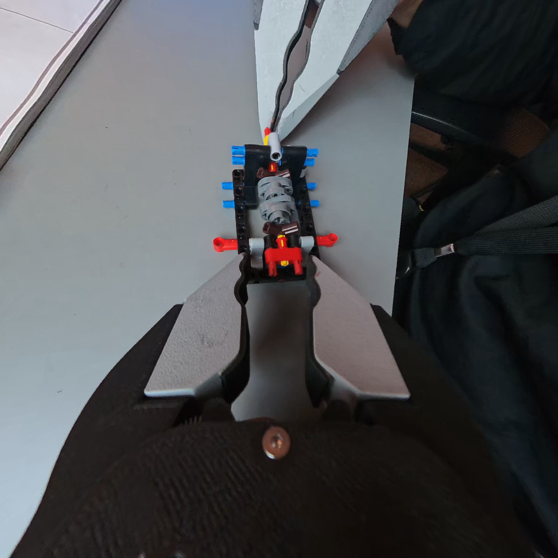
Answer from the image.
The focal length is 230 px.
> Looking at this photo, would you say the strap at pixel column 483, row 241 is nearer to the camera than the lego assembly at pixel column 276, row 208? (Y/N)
N
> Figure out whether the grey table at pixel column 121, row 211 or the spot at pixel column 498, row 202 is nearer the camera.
the grey table at pixel column 121, row 211
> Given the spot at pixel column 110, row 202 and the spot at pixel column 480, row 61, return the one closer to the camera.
the spot at pixel column 110, row 202
